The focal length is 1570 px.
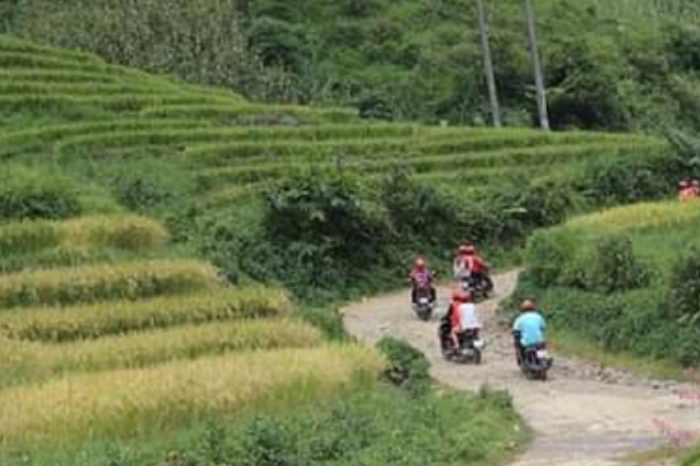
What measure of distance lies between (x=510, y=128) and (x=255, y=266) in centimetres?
1953

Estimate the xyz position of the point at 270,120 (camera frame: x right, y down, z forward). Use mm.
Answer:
(-2232, -3171, 44964)

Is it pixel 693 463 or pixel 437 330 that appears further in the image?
pixel 437 330

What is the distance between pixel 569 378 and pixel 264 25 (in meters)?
35.3

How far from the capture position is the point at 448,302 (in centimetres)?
3366

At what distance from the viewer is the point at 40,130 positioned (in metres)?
39.8

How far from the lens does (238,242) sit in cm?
3380

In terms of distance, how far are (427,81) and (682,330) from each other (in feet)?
110

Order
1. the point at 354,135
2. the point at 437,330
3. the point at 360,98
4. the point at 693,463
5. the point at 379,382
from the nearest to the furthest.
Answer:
1. the point at 693,463
2. the point at 379,382
3. the point at 437,330
4. the point at 354,135
5. the point at 360,98

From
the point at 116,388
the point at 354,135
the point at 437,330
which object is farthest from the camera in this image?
the point at 354,135

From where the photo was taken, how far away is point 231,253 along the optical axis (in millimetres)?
32983

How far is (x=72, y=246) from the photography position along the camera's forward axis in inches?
1074

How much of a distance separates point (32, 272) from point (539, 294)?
1051 centimetres

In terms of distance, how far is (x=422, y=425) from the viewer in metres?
20.3

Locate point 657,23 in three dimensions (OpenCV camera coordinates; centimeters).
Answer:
(1348, -921, 6831)

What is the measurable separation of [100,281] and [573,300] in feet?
30.2

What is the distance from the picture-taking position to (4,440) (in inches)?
642

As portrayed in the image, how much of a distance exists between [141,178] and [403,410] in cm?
1615

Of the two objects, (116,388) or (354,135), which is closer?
(116,388)

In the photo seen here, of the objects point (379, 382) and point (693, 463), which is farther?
point (379, 382)

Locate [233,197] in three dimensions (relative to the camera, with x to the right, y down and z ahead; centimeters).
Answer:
(-269, -82, 3680)

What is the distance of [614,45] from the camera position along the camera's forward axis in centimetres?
6230

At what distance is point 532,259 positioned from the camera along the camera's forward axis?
32.1 m
